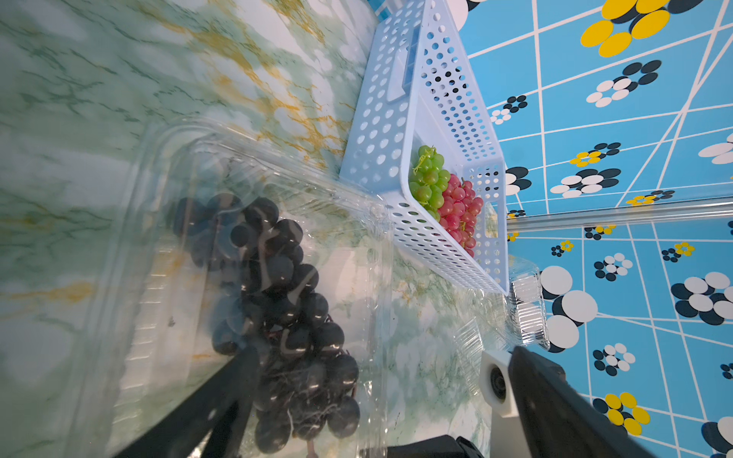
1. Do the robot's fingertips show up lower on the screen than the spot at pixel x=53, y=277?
Yes.
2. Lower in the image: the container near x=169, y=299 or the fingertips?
In the image, the fingertips appear lower than the container near x=169, y=299.
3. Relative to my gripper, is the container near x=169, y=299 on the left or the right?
To center on the container near x=169, y=299, the arm must translate left.
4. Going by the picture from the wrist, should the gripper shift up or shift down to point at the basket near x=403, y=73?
In the wrist camera image, pointing straight at the basket near x=403, y=73 requires the gripper to move up.
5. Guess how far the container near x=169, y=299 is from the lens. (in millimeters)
From the viewpoint of this photo, the container near x=169, y=299 is 133 millimetres away.
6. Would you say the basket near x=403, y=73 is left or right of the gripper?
For alignment with the basket near x=403, y=73, the direction of travel is right.
